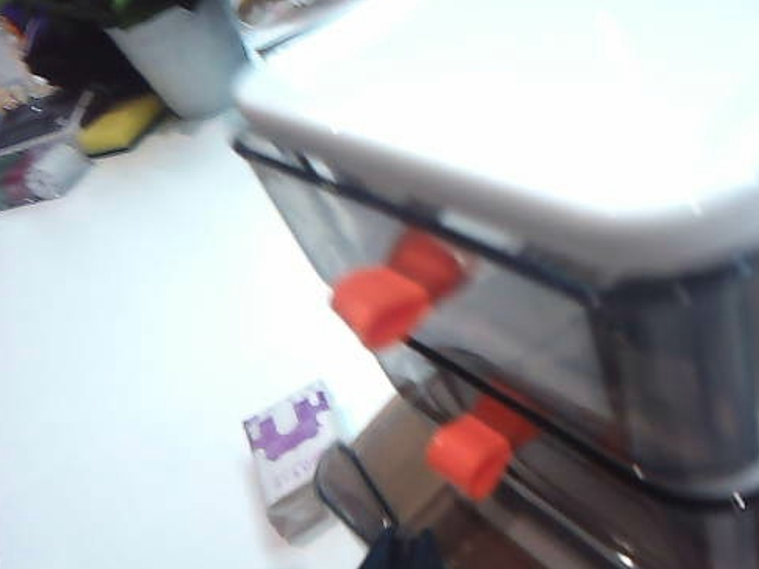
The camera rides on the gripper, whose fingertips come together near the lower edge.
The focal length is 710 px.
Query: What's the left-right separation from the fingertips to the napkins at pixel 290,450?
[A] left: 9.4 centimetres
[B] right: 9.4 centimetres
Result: A
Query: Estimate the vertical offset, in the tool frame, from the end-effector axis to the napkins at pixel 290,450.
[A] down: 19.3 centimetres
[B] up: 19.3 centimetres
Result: A
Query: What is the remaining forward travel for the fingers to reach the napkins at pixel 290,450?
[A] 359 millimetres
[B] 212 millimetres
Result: B
